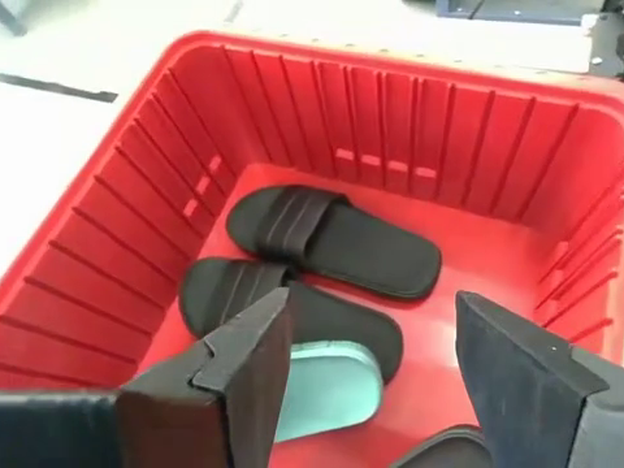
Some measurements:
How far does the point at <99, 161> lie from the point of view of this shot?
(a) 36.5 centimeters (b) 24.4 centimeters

(a)

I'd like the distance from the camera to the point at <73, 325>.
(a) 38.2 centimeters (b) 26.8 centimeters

(a)

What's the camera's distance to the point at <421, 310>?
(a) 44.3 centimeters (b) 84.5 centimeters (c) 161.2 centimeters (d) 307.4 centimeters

(a)

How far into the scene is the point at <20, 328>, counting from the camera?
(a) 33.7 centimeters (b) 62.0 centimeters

(a)

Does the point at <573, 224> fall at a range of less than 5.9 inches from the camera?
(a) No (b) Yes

(a)

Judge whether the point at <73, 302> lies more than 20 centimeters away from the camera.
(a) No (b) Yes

(b)

